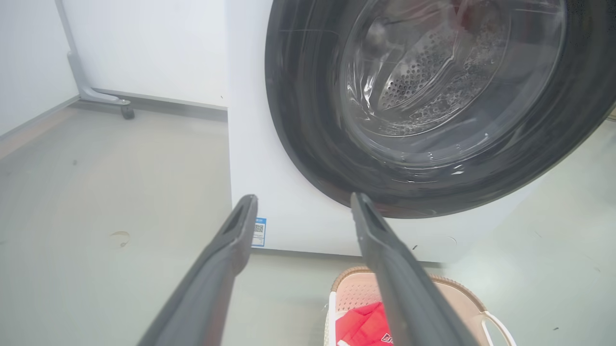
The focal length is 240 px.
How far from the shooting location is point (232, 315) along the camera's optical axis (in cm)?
48.6

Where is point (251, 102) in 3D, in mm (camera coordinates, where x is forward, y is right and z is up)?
(347, -82, 122)

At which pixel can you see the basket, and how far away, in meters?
[457,293], 0.461 meters

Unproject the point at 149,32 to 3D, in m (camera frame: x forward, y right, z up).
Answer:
(0.894, -0.625, 0.604)

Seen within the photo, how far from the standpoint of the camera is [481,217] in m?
0.52

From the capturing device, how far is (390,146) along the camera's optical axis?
40.3 cm

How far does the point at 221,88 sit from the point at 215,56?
12.7 centimetres

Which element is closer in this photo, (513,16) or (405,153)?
(513,16)

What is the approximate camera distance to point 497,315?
58.4cm

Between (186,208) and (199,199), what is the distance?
0.163 feet

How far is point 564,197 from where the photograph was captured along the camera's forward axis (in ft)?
3.60

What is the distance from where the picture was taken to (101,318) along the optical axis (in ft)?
1.45

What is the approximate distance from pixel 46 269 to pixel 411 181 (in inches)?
31.03

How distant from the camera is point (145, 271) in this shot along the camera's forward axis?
53.0 centimetres

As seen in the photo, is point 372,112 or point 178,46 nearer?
point 372,112

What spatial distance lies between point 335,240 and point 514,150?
0.39m

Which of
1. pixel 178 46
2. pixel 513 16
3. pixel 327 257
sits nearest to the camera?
pixel 513 16

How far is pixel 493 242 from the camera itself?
79.1cm
